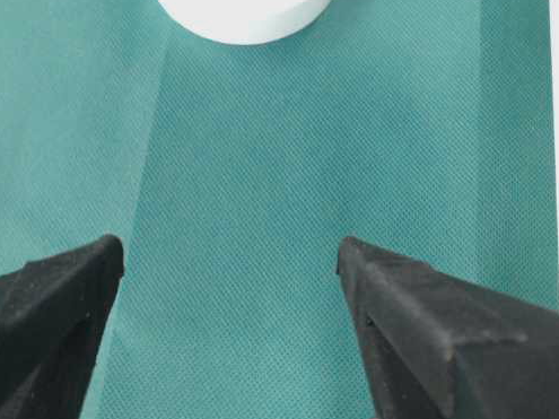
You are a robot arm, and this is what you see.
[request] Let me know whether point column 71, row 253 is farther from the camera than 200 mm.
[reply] no
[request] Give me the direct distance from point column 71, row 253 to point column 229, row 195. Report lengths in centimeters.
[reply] ~12.8 cm
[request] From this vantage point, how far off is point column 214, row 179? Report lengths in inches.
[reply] ~10.3 in
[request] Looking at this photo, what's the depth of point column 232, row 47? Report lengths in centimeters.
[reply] ~27.9 cm
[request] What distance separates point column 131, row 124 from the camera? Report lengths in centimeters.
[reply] ~26.8 cm
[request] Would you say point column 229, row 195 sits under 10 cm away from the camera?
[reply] no
